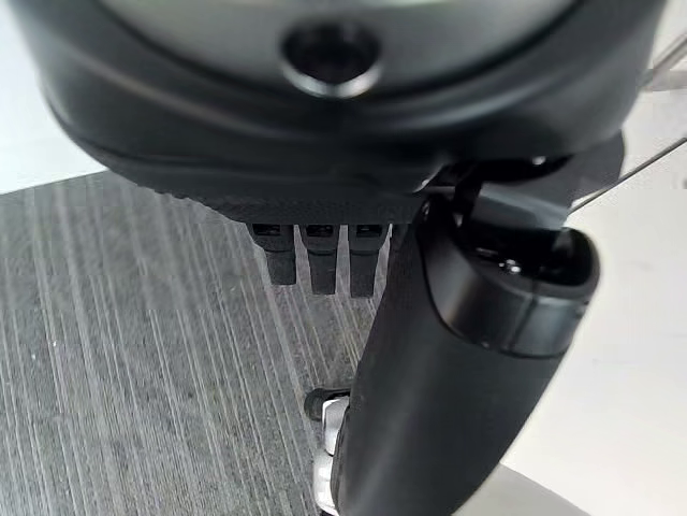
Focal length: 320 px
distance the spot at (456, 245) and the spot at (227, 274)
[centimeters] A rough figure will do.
about 54 centimeters
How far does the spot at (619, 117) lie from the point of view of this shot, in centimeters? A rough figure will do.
about 5 centimeters
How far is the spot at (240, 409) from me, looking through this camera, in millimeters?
about 514 millimeters
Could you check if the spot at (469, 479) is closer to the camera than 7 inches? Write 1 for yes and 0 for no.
1
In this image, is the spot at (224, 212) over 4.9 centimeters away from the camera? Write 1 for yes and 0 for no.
1
